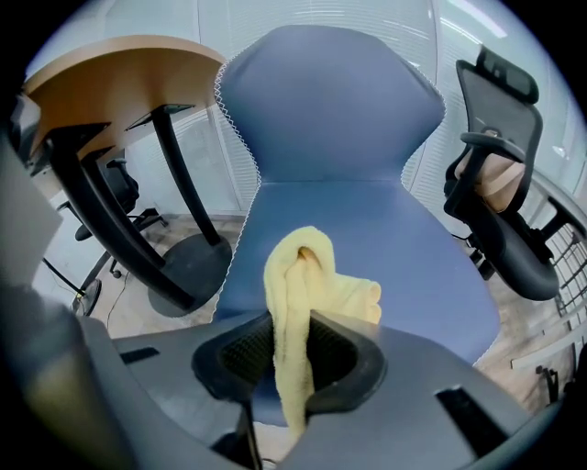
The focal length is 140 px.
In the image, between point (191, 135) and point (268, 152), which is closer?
point (268, 152)

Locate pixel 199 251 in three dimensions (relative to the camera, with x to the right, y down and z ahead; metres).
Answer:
(-0.582, 0.083, 0.765)

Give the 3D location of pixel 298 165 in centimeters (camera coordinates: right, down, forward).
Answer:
(1.1, -15.3, 27.5)

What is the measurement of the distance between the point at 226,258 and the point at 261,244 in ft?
2.067

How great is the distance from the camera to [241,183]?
0.819 metres

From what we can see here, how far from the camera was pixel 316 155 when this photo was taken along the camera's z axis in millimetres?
260

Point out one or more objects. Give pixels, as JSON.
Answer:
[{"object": "blue seat", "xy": [413, 247]}, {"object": "yellow cloth", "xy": [283, 295]}]

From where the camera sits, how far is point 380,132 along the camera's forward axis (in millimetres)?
217

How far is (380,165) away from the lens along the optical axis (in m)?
0.264

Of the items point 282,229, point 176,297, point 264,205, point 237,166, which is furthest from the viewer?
point 237,166

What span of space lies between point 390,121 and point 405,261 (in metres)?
0.276

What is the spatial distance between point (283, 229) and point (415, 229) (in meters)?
0.208

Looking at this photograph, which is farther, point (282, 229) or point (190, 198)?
point (190, 198)

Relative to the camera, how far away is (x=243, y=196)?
0.894 meters

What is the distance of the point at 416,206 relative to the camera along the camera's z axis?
0.223 metres

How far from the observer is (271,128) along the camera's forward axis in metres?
0.222

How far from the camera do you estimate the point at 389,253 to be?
152 millimetres

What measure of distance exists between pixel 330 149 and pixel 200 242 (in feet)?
3.016
